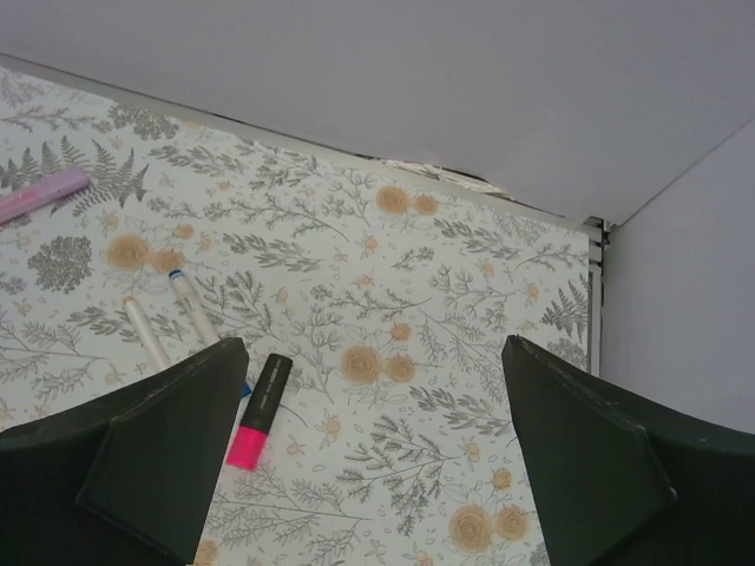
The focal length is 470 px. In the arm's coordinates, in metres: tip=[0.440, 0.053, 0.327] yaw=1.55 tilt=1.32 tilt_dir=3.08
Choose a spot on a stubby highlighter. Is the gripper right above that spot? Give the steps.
Stubby highlighter: at (261, 412)
Where the gripper would land: (319, 452)
Gap right in the picture ≈ -0.055 m
Gap up in the picture ≈ 0.032 m
Picture right, in the arm's axes = (cos(yaw), sin(yaw)) = (cos(1.55), sin(1.55)) = (0.021, 1.000)
Picture up, in the arm's axes = (-sin(yaw), cos(yaw)) = (-1.000, 0.021)
Move = gap right * picture right + gap up * picture up = -0.055 * (0.021, 1.000) + 0.032 * (-1.000, 0.021) = (-0.033, -0.054) m
New position = tip + move = (0.440, 0.053) + (-0.033, -0.054) = (0.407, -0.001) m
Length of the move = sqrt((-0.033)^2 + (-0.054)^2) = 0.063 m
Lined up (within 0.02 m)? 0.063 >= 0.02, so no
